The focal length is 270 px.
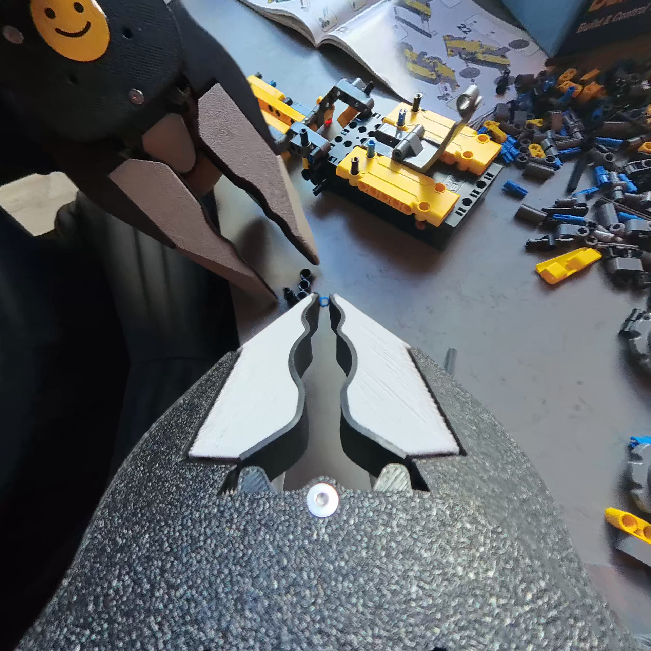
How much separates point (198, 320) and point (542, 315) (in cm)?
28.5

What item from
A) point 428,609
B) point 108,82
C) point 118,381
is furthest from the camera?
point 118,381

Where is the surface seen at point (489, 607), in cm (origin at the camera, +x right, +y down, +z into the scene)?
(2.4, 4.1, 4.0)

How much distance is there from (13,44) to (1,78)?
0.014 meters

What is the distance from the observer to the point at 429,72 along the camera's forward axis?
23.5cm

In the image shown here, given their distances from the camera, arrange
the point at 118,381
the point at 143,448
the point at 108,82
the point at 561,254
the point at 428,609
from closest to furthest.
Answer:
the point at 428,609, the point at 143,448, the point at 108,82, the point at 561,254, the point at 118,381

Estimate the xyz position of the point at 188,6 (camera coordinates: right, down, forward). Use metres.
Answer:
(-0.160, -0.374, 0.320)

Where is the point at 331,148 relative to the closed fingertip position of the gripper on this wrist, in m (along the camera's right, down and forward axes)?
(0.005, -0.108, 0.036)

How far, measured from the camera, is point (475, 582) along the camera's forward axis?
0.137ft

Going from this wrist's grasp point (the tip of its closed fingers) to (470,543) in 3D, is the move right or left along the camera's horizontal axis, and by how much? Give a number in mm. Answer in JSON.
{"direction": "right", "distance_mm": 25}

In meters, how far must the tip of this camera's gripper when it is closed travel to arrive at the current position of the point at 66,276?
0.234

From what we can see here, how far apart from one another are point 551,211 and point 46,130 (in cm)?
27.5

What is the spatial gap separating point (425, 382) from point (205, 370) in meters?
0.247

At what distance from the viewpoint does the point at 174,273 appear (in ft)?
0.896

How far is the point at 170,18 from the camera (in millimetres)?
119

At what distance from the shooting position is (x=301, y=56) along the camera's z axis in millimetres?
266

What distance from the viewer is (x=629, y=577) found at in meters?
0.117

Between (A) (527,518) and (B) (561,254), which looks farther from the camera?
(B) (561,254)

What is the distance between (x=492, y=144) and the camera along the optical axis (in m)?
0.165

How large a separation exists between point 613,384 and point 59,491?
13.55 inches

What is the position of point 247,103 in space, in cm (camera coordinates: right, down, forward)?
(-4.0, -11.2, 13.8)

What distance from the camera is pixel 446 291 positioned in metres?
0.171

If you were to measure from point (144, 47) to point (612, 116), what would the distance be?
0.966ft

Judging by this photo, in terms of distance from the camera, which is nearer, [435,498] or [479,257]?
[435,498]

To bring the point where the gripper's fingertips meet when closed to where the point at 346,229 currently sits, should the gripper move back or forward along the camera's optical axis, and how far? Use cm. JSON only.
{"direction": "forward", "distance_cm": 4.2}

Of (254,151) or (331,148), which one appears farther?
(331,148)

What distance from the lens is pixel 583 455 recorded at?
0.135m
